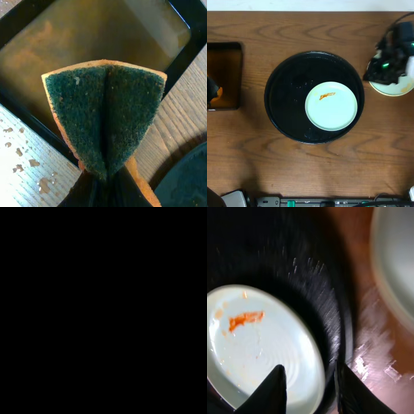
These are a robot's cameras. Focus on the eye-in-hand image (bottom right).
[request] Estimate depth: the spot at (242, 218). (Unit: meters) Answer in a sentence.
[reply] Along the camera's viewing axis, the spot at (242, 218) is 0.192m out.
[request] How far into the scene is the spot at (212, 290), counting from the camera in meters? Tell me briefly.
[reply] The spot at (212, 290) is at a depth of 0.233m.
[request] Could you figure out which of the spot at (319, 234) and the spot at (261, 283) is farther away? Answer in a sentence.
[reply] Depth comparison of the spot at (319, 234) and the spot at (261, 283): the farther is the spot at (261, 283).
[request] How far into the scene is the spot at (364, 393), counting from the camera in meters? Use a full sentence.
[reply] The distance between the camera and the spot at (364, 393) comes out to 0.063m.
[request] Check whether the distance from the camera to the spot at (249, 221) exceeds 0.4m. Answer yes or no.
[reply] No
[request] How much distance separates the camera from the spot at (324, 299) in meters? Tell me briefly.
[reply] The spot at (324, 299) is at a depth of 0.188m.
